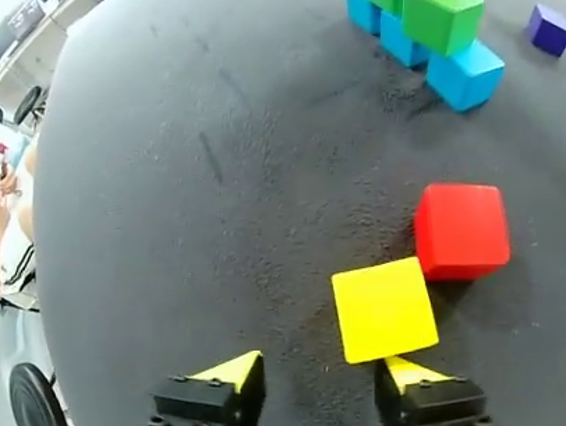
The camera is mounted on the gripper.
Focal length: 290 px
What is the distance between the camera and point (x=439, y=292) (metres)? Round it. 0.11 meters.
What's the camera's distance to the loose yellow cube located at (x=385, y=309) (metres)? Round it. I'd say 0.09 meters.
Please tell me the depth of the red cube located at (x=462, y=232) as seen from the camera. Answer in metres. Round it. 0.09 meters from the camera.
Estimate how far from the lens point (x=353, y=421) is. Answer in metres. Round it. 0.10 meters or so.
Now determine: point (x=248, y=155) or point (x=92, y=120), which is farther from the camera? I'd go with point (x=92, y=120).
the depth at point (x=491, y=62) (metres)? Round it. Roughly 0.11 meters.
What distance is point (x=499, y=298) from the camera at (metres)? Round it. Looks like 0.10 meters.
